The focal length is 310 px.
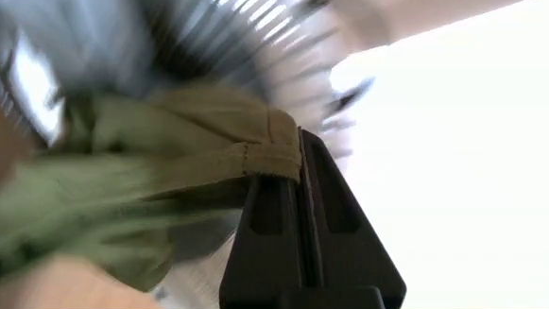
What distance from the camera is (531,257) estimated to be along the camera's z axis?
53.6 centimetres

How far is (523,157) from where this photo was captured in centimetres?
54.2

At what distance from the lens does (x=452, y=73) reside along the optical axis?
66.9 cm

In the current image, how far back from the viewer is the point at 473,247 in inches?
23.29

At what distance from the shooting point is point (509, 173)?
55.6 centimetres

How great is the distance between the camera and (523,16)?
62.0 cm

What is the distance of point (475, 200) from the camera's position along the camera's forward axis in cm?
57.8

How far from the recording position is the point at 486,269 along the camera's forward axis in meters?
0.575
